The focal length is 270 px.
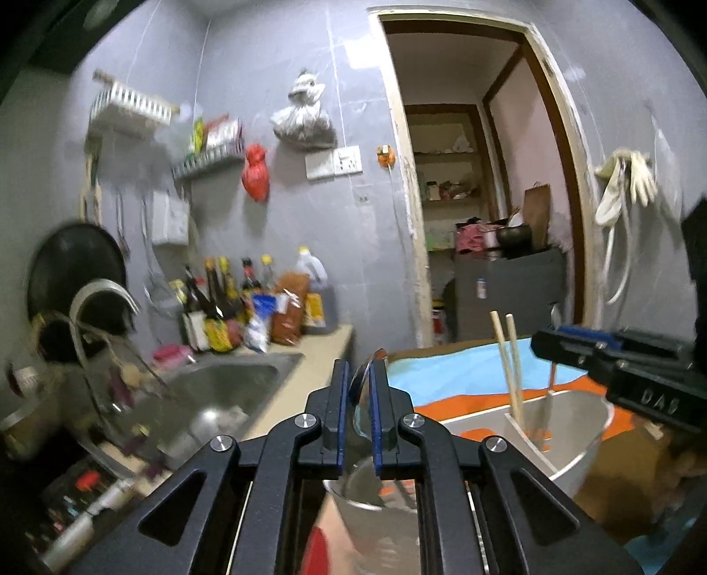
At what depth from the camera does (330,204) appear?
0.786 m

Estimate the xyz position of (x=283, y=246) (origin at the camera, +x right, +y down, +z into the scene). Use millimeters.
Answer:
(-227, -165, 825)

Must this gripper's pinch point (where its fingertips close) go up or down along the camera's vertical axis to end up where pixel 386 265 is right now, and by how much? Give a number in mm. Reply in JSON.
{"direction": "up", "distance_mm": 135}

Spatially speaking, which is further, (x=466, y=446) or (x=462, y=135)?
(x=462, y=135)

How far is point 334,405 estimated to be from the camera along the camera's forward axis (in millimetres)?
88

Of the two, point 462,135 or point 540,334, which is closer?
point 540,334

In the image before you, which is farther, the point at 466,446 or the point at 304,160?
the point at 304,160

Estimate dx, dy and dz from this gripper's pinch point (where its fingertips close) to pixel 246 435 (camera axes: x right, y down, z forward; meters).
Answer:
(-0.154, 0.159, 0.200)

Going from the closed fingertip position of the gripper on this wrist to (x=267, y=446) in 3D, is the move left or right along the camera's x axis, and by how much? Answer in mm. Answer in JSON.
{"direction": "left", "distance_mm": 24}

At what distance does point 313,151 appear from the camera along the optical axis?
0.749m

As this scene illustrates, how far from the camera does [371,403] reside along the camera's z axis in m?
0.091

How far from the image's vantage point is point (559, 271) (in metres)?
1.087

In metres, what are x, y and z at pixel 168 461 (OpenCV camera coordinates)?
(-0.249, 0.217, 0.248)

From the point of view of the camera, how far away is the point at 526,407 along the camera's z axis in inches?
5.99

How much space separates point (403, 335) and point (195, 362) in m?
0.627

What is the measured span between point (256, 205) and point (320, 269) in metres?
0.320

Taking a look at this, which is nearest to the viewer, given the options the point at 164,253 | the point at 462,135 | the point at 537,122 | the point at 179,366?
the point at 179,366

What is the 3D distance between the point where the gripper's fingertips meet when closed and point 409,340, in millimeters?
744

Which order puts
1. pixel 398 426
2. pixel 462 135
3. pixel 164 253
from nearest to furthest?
pixel 398 426 < pixel 164 253 < pixel 462 135

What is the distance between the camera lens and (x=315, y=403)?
0.297 feet

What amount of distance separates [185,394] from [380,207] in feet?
2.488

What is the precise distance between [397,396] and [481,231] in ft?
5.779

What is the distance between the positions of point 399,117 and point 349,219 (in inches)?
14.90

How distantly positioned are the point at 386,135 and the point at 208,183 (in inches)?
25.02

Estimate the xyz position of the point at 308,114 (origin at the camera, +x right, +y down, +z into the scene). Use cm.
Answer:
(-13.6, -53.8, 65.3)

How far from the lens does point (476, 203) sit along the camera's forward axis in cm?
195.6

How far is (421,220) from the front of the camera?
0.794 metres
